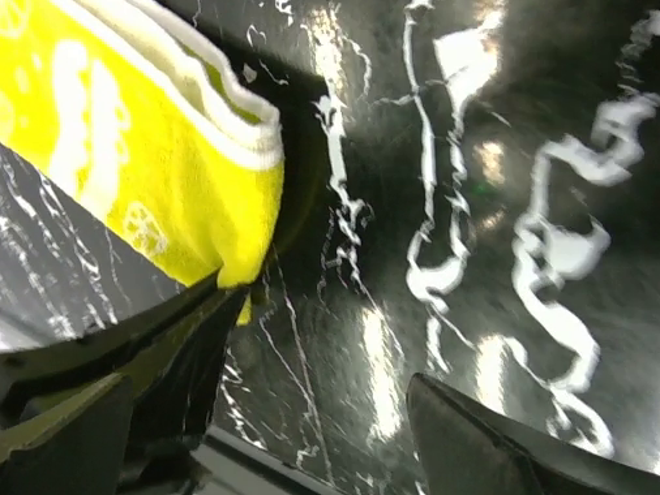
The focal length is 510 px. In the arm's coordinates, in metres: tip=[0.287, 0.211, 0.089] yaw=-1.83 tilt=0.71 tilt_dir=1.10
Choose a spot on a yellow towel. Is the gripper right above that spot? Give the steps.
Yellow towel: pixel (128, 108)
Going straight down, the gripper lands at: (399, 263)
Error right in the picture ≈ -0.128 m
Error up in the picture ≈ 0.033 m
Picture right, in the arm's axes = (cos(yaw), sin(yaw)) = (cos(-1.83), sin(-1.83)) = (-0.256, -0.967)
Picture up, in the arm's axes = (-sin(yaw), cos(yaw)) = (0.967, -0.256)
Move = error right × picture right + error up × picture up = -0.128 × (-0.256, -0.967) + 0.033 × (0.967, -0.256) = (0.065, 0.115) m
New position = tip + move = (0.287, 0.211) + (0.065, 0.115) = (0.352, 0.326) m
Length of the move = √(0.065² + 0.115²) = 0.132 m
Lined up (within 0.02 m)? 0.132 ≥ 0.02, so no
